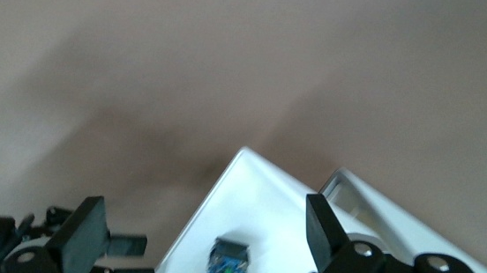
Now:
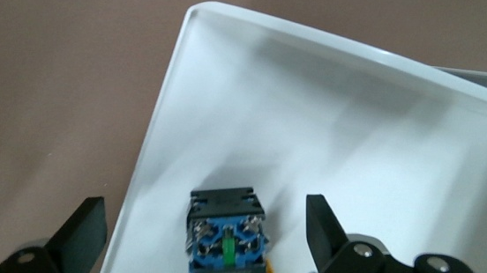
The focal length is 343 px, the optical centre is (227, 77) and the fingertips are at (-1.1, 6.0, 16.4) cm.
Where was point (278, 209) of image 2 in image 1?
[262, 259]
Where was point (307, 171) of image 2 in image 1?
[276, 247]
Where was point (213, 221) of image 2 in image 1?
[225, 257]
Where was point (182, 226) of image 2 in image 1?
[206, 255]
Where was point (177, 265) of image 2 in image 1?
out of view
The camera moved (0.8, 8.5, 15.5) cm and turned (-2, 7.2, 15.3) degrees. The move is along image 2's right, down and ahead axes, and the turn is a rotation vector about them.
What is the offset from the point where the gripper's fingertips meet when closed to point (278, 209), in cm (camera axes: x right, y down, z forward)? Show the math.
Match in image 1: (262, 259)
Lens distortion: small, but the shift is too small to rely on once the turn is undone
Depth ≈ 18.2 cm
Right of the camera = (x - centre x) × depth / focal length = (278 - 227) × 18.2 / 343 = 2.7 cm
Down from the camera = (y - centre y) × depth / focal length = (209 - 77) × 18.2 / 343 = 7.0 cm
From the fingertips = (right, down, depth) - fingertips = (2.7, 7.0, 18.2) - (-1.1, 6.0, 16.4) = (3.8, 1.0, 1.8) cm
Between the fingers? no
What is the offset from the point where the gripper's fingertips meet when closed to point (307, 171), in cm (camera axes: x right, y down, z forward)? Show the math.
Match in image 1: (276, 247)
Lens distortion: too large to triangulate
Depth ≈ 18.4 cm
Right of the camera = (x - centre x) × depth / focal length = (307 - 227) × 18.4 / 343 = 4.3 cm
Down from the camera = (y - centre y) × depth / focal length = (171 - 77) × 18.4 / 343 = 5.0 cm
From the fingertips = (right, down, depth) - fingertips = (4.3, 5.0, 18.4) - (-1.1, 6.0, 16.4) = (5.4, -1.0, 2.0) cm
Between the fingers? no
